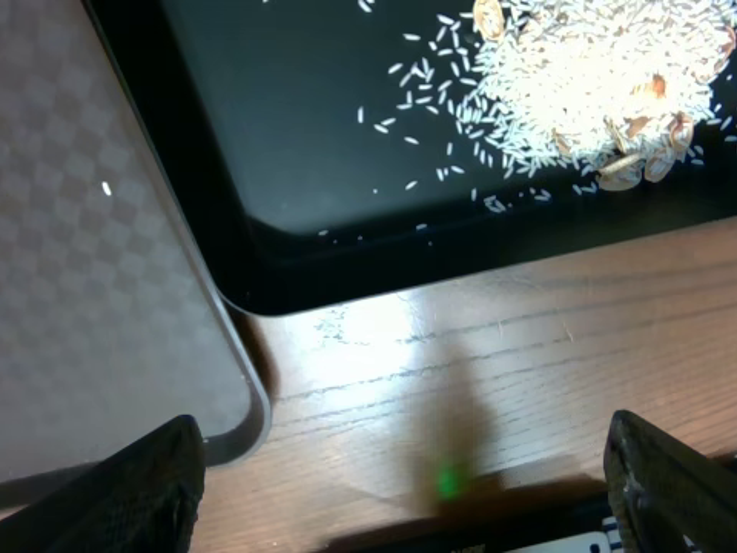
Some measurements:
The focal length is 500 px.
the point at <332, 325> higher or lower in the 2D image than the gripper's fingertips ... higher
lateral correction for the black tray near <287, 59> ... left
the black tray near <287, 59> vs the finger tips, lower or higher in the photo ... higher
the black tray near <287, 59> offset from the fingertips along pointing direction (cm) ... 16.5
